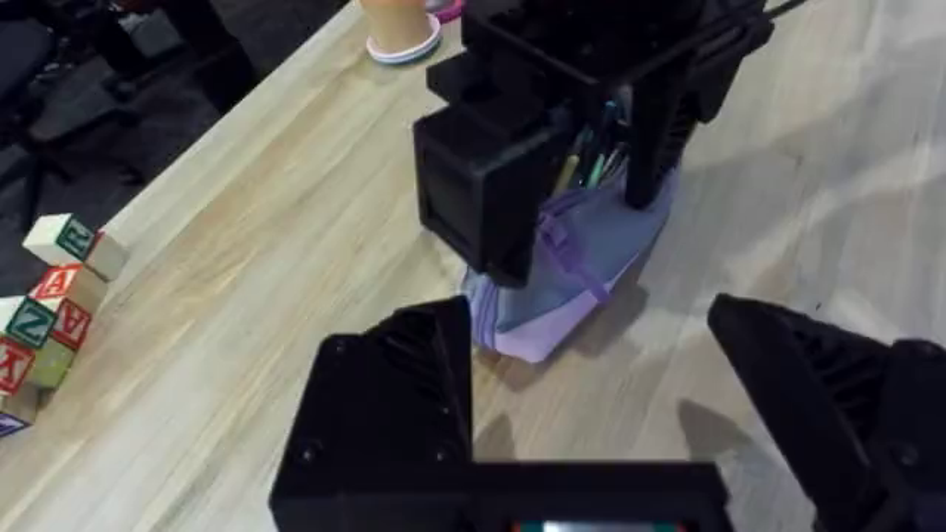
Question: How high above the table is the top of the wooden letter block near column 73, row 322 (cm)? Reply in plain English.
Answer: Its top is 2.9 centimetres up.

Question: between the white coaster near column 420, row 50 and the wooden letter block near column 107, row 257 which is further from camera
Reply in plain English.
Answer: That would be the white coaster.

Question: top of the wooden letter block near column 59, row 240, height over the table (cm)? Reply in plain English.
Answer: Its top is 6.0 centimetres up.

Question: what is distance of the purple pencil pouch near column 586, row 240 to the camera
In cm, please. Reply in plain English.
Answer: It's roughly 29.9 centimetres from the lens.

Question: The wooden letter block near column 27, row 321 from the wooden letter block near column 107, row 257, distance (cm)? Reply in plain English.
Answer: I'd say 8.7 centimetres.

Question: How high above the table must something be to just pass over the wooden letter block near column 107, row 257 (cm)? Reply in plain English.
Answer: Its top is 2.8 centimetres up.

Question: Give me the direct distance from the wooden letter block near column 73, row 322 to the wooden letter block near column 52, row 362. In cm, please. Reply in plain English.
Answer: Best guess: 3.4 centimetres.

